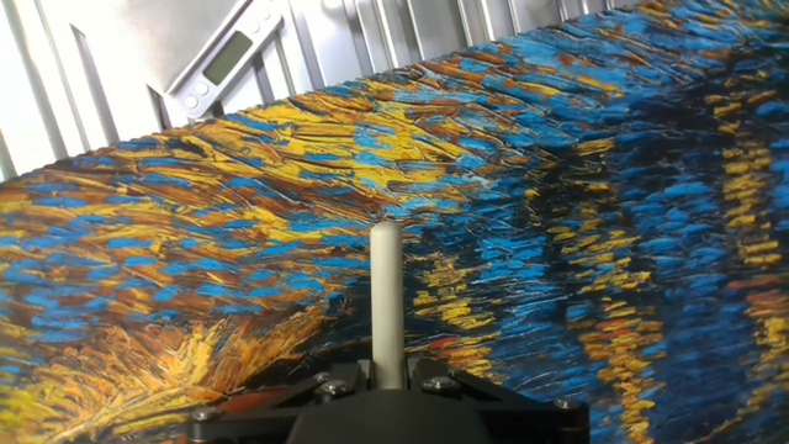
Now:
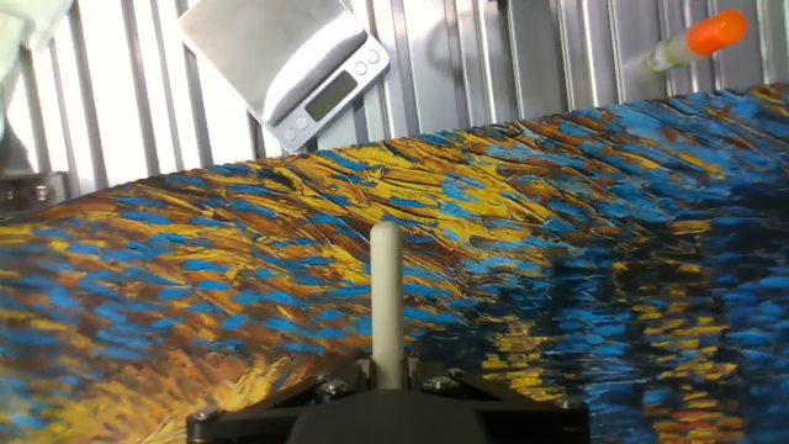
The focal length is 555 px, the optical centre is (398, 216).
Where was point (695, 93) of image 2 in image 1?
[586, 15]
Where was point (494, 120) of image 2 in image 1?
[396, 64]
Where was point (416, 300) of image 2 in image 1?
[343, 250]
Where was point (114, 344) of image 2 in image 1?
[49, 329]
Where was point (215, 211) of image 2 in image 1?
[128, 187]
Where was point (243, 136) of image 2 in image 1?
[146, 109]
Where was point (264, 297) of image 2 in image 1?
[192, 266]
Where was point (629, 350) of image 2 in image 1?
[549, 270]
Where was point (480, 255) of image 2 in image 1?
[399, 199]
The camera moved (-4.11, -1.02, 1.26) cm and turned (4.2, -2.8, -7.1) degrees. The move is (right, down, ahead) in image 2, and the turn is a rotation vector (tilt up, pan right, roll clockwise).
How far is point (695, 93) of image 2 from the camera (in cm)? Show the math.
Same point in image 1: (586, 15)
Lens distortion: small
With the camera's turn undone = (586, 15) rotated by (-4.2, 2.8, 7.1) degrees = (633, 83)
Parallax in x = 633 - 695 = -62 px
Pixels from centre = 633 - 398 = 235 px
Depth = (focal length * move right - pixels from centre * move ahead) / parallax = (555 * (-4.11) - 235 * 1.26) / (-62) = (-2281.05 - 296.1) / (-62) = -2577.15 / (-62) = 41.6 cm
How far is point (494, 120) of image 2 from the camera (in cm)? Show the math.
Same point in image 1: (396, 64)
Lens distortion: small
With the camera's turn undone = (396, 64) rotated by (-4.2, 2.8, 7.1) degrees = (439, 109)
Parallax in x = 439 - 494 = -55 px
Pixels from centre = 439 - 398 = 41 px
Depth = (focal length * move right - pixels from centre * move ahead) / parallax = (555 * (-4.11) - 41 * 1.26) / (-55) = (-2281.05 - 51.66) / (-55) = -2332.71 / (-55) = 42.4 cm
